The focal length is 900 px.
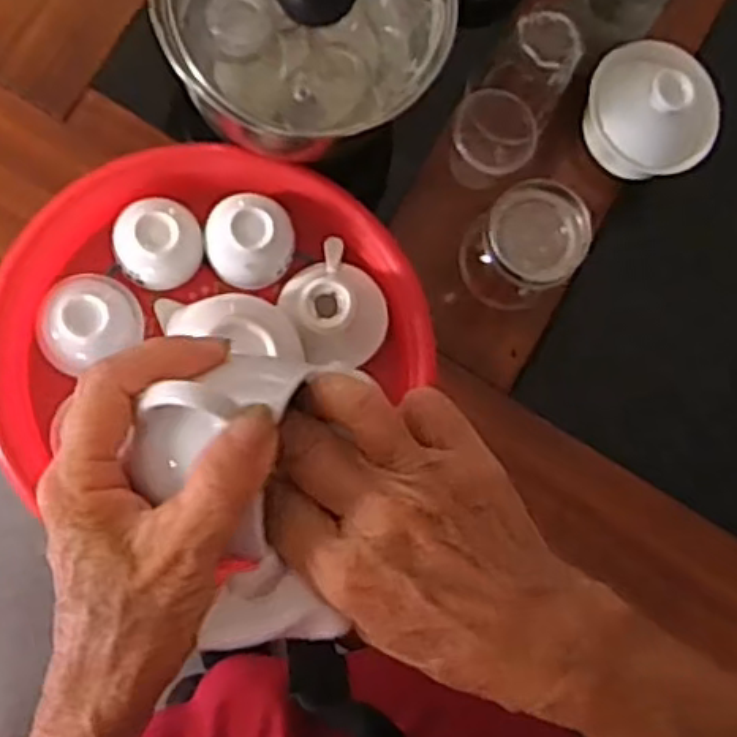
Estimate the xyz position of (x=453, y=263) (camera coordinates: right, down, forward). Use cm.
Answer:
(5.7, -6.8, 61.0)

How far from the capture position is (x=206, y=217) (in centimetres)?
54.8

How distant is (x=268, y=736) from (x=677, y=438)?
34.4 centimetres

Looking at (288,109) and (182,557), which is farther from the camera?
(288,109)

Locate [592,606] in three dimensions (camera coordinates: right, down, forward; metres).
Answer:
(0.076, 0.081, 0.298)

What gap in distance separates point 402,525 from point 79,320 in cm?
29.3

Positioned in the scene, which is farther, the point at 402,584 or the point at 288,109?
the point at 288,109

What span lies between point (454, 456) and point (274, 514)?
0.220 feet

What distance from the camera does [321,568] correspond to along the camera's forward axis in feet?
0.979

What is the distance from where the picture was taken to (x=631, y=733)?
0.301 metres

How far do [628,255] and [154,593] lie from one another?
448 mm

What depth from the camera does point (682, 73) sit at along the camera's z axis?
0.560m

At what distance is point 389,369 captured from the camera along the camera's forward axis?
21.87 inches

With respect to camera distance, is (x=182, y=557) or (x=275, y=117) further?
(x=275, y=117)

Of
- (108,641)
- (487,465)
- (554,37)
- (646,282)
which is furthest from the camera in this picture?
(646,282)

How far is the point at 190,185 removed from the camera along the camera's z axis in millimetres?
542

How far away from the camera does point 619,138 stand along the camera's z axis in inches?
22.66

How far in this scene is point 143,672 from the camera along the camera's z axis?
28.3 centimetres

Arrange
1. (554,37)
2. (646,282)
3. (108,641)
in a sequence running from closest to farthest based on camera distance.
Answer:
(108,641), (554,37), (646,282)

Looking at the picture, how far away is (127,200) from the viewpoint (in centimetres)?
53.1

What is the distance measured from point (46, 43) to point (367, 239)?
0.766ft

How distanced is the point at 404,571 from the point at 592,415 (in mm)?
355

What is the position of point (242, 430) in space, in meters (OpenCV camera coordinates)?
(-0.040, 0.020, 0.284)
